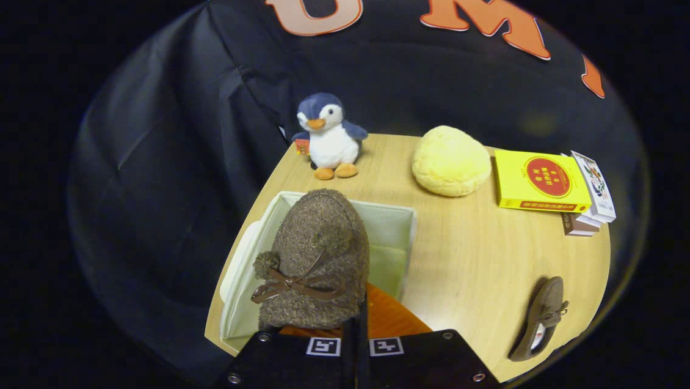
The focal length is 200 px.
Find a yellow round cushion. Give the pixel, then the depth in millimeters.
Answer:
(450,161), 331 millimeters

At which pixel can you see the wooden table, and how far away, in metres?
[479, 263], 0.299 metres

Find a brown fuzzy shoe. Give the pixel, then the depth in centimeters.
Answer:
(317,260), 10.9 centimeters

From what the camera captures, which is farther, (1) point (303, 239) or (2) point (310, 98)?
(2) point (310, 98)

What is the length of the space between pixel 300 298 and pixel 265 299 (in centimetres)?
2.3

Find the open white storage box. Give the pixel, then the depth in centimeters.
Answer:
[403,232], 27.3 centimeters

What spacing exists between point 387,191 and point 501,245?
292 mm

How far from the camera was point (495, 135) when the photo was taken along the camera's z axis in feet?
1.563

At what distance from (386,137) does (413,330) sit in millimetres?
575

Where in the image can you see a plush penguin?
(328, 136)

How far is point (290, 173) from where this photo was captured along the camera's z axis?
1.833 feet

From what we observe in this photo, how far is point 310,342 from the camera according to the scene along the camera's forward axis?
0.200ft

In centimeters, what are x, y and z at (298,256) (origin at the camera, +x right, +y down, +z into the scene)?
(-2.8, 4.2, 11.2)

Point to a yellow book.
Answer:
(539,181)

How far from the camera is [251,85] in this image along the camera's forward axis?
0.636 m

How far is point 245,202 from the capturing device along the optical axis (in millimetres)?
858

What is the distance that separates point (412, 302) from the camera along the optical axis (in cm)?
28.8

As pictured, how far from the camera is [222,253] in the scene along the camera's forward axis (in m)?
0.683

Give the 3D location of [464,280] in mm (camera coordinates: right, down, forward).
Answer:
(219, 179, 288)

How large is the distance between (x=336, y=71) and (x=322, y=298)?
691 millimetres

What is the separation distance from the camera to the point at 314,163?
543 mm

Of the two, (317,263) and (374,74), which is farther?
(374,74)

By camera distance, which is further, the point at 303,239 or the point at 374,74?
the point at 374,74
